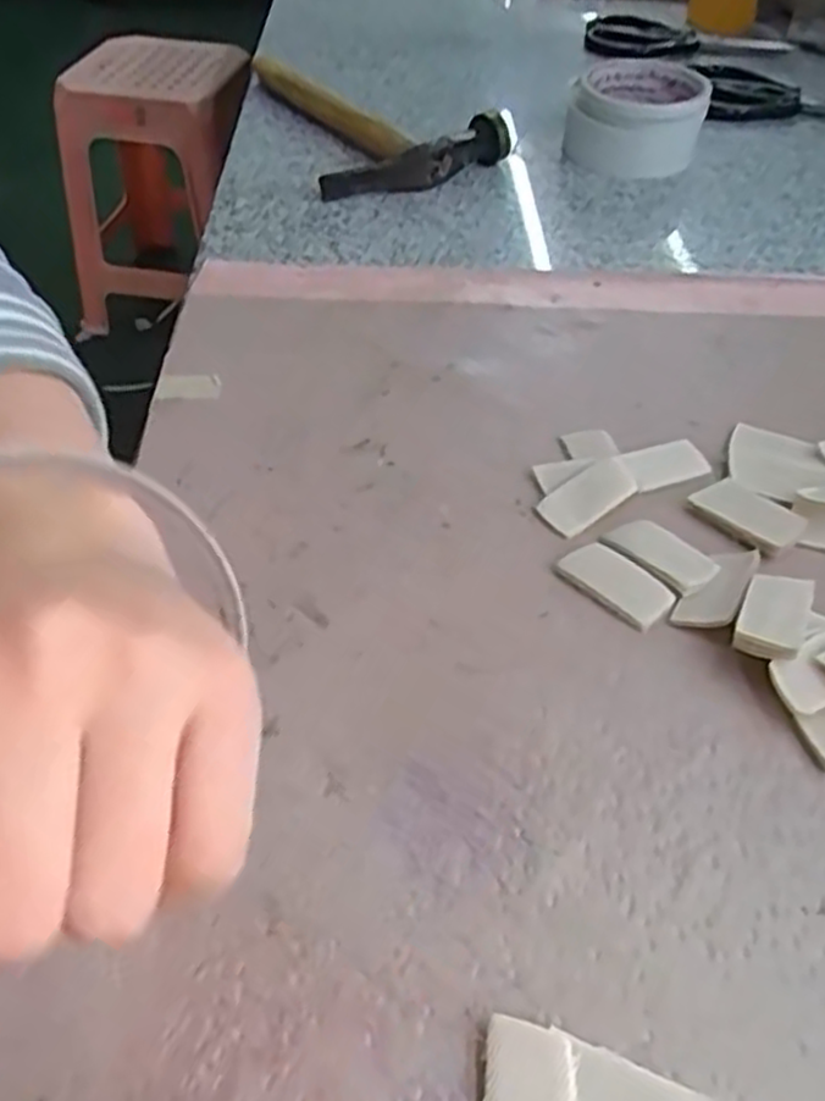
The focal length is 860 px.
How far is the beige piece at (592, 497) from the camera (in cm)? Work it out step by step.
Opposite edges: (548, 525), (629, 469)
Actual span: about 4.2 cm
Span in the image = sqrt((629 - 548)^2 + (525 - 469)^2) = 98 px
Distance from the camera = focal length * actual span / span in the image = 860 * 4.2 / 98 = 36.9 cm
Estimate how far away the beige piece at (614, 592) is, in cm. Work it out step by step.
Opposite edges: (570, 552), (665, 615)
Actual span: about 4.5 cm
Span in the image = sqrt((665 - 570)^2 + (615 - 552)^2) = 114 px
Distance from the camera = focal length * actual span / span in the image = 860 * 4.5 / 114 = 33.9 cm
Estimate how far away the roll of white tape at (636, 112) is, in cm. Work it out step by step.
Opposite edges: (565, 120), (704, 119)
Actual span: about 9.9 cm
Span in the image = sqrt((704 - 565)^2 + (120 - 119)^2) = 139 px
Distance from the camera = focal length * actual span / span in the image = 860 * 9.9 / 139 = 61.3 cm
